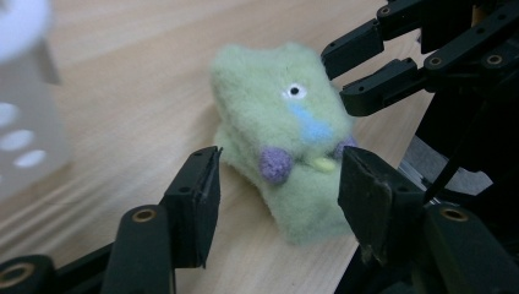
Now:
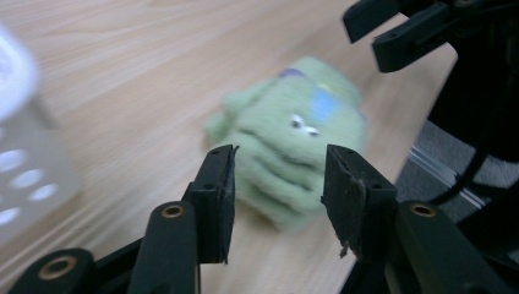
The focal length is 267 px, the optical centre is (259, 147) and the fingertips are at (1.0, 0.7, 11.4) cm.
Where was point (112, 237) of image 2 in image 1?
[105, 214]
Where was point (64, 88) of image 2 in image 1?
[57, 42]
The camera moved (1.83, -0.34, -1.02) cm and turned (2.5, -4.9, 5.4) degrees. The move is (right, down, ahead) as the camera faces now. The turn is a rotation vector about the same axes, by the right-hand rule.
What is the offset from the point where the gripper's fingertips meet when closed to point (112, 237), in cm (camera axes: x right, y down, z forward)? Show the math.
In image 1: (105, 214)
Lens distortion: small
Without the rotation = (105, 214) rotated by (-2.5, 4.9, -5.4) degrees = (139, 236)
Parallax in x = 139 - 112 = 27 px
Pixels from centre = 139 - 259 = -120 px
Depth = (focal length * move right - pixels from centre * move ahead) / parallax = (267 * 1.83 - (-120) * (-1.02)) / 27 = (488.61 - 122.4) / 27 = 366.21 / 27 = 13.6 cm
Right of the camera = (x - centre x) * depth / focal length = (112 - 259) * 13.6 / 267 = -7.5 cm
Down from the camera = (y - centre y) * depth / focal length = (237 - 147) * 13.6 / 267 = 4.6 cm
Offset = (right, down, depth) - fingertips = (-7.5, 4.6, 13.6) - (1.0, 0.7, 11.4) = (-8.5, 3.9, 2.2) cm
Is that point where the fingertips would close? no
